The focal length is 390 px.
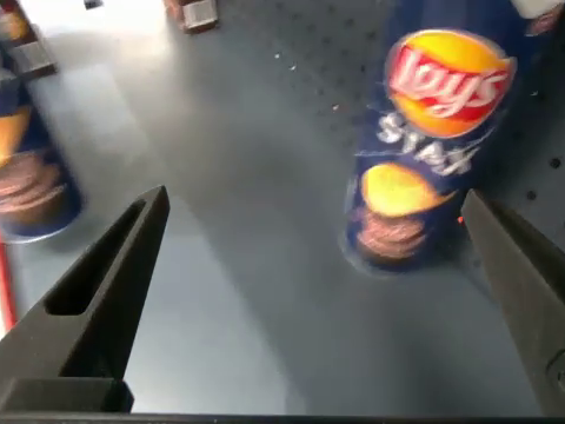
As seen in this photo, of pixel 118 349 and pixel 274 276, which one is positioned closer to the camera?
pixel 118 349

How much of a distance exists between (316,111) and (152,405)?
11.67 inches

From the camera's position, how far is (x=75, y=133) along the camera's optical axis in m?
0.39

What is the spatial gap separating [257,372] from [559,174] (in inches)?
8.50

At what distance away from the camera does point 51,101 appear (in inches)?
16.62

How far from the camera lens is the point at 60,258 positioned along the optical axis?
0.30 metres

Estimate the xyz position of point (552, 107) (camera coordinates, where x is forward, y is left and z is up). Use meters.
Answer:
(0.194, -0.140, 0.054)

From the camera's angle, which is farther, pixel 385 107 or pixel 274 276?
pixel 274 276

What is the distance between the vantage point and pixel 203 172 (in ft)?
1.17

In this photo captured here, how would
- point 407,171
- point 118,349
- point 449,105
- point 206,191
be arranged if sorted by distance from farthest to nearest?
point 206,191, point 407,171, point 449,105, point 118,349

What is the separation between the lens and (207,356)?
0.26 m

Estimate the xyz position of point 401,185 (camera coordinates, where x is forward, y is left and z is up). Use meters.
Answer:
(0.217, -0.068, 0.015)

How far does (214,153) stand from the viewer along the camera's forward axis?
370mm

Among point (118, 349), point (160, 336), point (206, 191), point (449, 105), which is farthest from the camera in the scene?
point (206, 191)

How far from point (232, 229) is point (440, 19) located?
22.0 cm

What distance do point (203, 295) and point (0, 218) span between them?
0.14 metres

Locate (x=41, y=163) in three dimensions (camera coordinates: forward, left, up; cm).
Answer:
(25.2, 15.6, 3.2)

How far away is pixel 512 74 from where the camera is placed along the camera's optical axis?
6.11 inches

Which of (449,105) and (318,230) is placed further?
(318,230)

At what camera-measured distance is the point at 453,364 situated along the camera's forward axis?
255 millimetres

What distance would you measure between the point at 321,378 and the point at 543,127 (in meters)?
0.20

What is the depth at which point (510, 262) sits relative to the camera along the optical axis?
0.314 feet

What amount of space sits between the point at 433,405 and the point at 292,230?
0.524 feet
